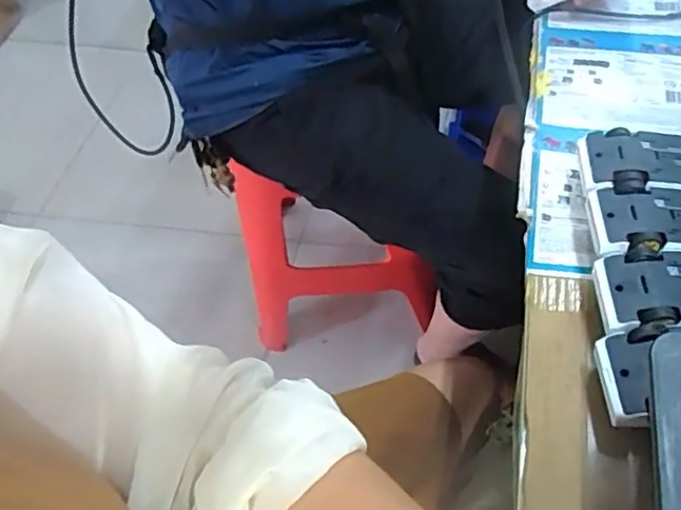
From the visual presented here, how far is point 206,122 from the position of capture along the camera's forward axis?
779 millimetres

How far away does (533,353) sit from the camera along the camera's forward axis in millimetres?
388

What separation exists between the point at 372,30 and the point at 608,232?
0.490 metres

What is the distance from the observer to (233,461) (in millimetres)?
294

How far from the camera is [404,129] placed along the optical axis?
29.04 inches

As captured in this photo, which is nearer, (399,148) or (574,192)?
(574,192)

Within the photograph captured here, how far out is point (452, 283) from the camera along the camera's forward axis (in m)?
0.791

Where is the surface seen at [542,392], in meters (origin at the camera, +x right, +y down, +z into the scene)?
(0.125, 0.085, 0.372)

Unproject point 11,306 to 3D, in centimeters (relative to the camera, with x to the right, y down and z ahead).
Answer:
(-12.1, 1.9, 25.7)

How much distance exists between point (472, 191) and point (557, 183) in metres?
0.216

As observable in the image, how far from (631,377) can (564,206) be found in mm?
160

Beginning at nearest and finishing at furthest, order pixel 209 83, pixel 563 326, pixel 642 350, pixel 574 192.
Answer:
pixel 642 350
pixel 563 326
pixel 574 192
pixel 209 83

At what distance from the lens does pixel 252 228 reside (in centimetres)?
103.6

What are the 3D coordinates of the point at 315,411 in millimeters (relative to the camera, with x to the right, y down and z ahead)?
(-11, 78, 321)

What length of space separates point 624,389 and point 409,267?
0.706 meters

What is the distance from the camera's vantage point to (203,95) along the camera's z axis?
2.506 ft

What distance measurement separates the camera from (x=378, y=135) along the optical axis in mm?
724

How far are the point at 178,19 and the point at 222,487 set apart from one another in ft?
2.000

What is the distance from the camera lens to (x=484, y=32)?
0.794 m

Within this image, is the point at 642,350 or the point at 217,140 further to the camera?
the point at 217,140

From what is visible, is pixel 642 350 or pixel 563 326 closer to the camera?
pixel 642 350

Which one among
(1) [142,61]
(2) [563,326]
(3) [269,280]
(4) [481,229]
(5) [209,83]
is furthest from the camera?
(1) [142,61]

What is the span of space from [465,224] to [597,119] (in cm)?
22.1
